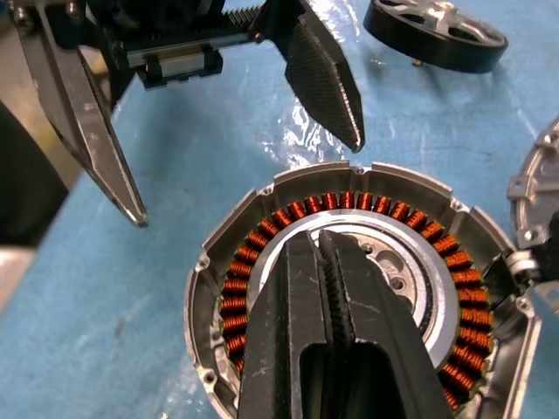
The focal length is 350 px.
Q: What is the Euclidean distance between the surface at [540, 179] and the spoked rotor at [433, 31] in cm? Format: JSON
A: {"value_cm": 12.9}
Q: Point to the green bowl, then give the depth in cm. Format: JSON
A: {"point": null, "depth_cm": null}
